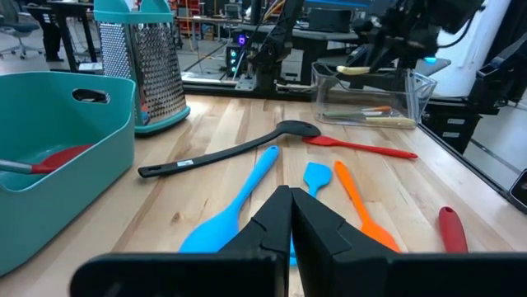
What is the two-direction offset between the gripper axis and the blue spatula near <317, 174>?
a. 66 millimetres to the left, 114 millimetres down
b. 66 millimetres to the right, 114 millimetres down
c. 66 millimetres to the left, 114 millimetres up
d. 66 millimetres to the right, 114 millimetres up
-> b.
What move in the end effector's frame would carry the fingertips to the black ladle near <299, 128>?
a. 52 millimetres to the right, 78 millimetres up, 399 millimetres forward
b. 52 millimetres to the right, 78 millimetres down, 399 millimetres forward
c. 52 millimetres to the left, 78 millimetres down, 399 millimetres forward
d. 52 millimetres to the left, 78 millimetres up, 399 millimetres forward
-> b.
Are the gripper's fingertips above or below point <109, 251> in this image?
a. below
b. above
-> b.
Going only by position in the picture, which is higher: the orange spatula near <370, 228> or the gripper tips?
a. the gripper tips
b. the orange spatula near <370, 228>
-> a.
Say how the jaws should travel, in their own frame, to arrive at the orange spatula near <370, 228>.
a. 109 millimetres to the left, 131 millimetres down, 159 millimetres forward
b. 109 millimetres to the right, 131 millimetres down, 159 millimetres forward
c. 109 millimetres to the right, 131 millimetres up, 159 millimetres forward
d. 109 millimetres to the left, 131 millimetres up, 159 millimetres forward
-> b.
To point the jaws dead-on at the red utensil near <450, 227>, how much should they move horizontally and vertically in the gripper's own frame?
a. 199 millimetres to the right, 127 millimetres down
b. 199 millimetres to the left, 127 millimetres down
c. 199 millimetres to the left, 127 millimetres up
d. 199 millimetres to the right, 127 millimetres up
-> a.
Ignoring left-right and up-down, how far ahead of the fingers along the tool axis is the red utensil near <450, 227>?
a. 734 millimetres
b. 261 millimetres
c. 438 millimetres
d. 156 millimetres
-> d.
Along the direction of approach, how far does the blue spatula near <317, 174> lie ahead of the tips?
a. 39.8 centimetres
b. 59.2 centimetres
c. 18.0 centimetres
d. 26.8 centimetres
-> d.
